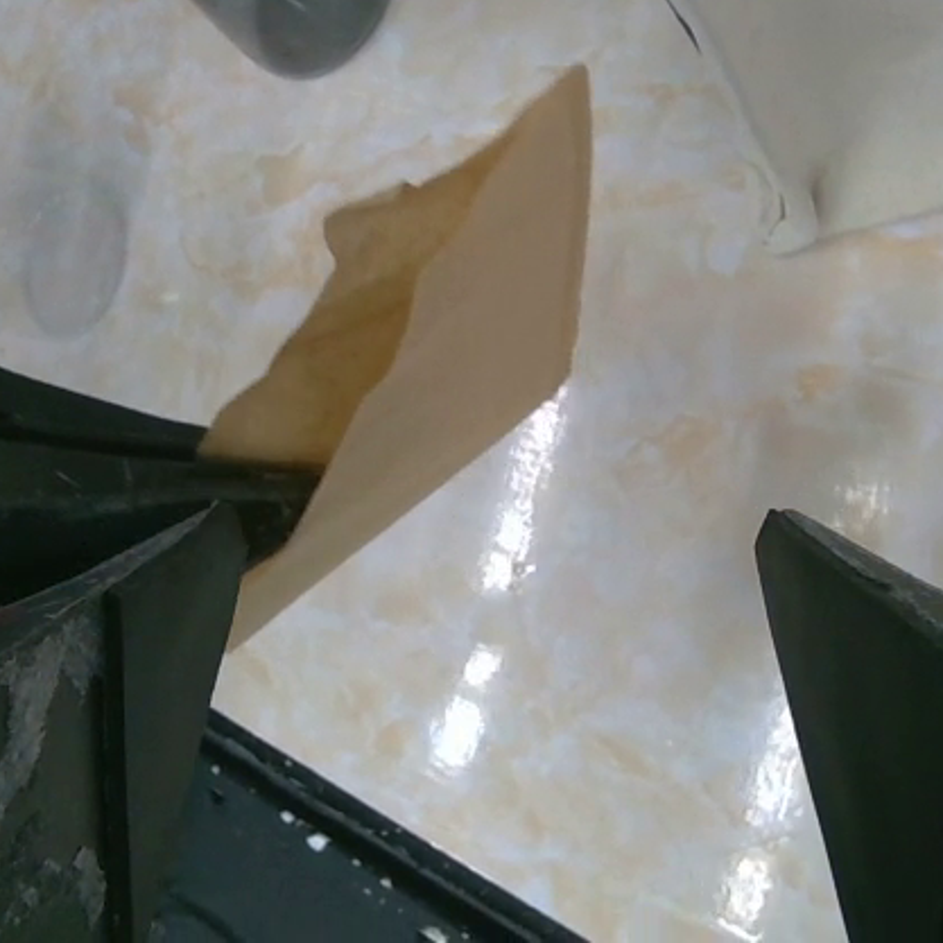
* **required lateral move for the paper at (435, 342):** Left
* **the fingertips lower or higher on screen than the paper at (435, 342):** Lower
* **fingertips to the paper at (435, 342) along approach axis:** 2.7 centimeters
